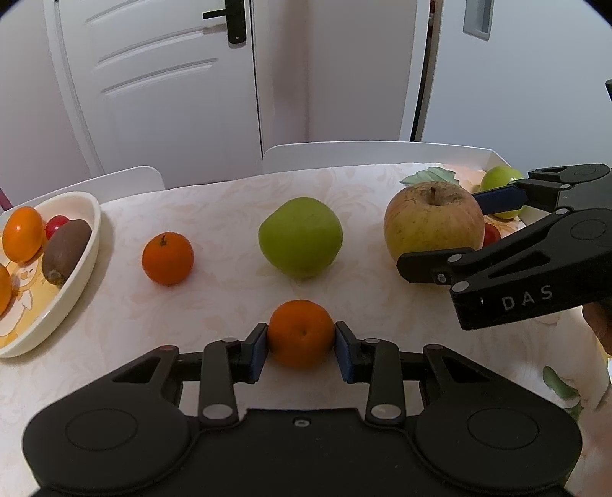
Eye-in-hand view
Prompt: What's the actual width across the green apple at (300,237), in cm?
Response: 5.0 cm

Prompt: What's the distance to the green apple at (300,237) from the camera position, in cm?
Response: 16.7 cm

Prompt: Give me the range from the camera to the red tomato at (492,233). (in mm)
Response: 193 mm

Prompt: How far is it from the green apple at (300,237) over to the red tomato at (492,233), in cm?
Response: 15.7 cm

